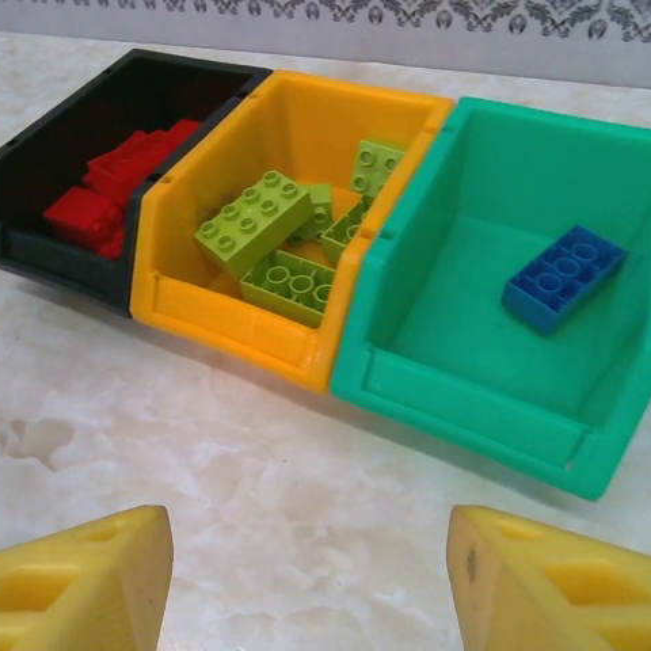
<question>Shift the hand to face the red legos: how much over and up or down?
[A] 12.0 centimetres to the left and 1.0 centimetres up
[B] 12.0 centimetres to the right and 1.0 centimetres up</question>
<answer>A</answer>
<question>how far left-right is the black bin near 63,149 relative to the hand
[A] 16.1 centimetres to the left
[B] 16.1 centimetres to the right</question>
<answer>A</answer>
<question>Find the left/right offset of the green bin near 483,407 relative to the tips of the gripper.
[A] 7.4 centimetres to the right
[B] 7.4 centimetres to the left</question>
<answer>A</answer>
